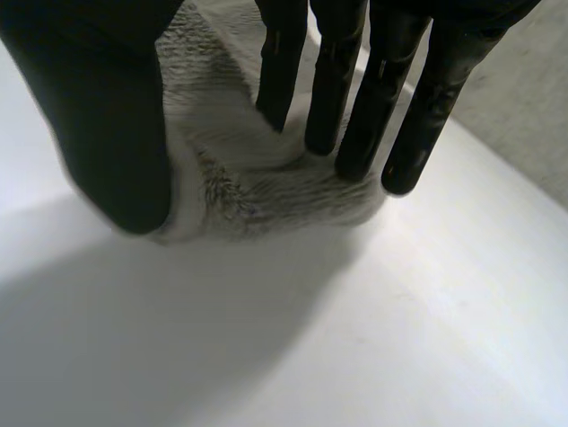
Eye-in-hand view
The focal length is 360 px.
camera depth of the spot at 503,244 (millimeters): 445
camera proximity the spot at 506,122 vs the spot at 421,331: spot at 421,331
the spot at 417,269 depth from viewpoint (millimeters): 356
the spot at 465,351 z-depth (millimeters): 316
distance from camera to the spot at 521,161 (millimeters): 595
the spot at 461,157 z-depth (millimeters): 549
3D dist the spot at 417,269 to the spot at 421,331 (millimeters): 67
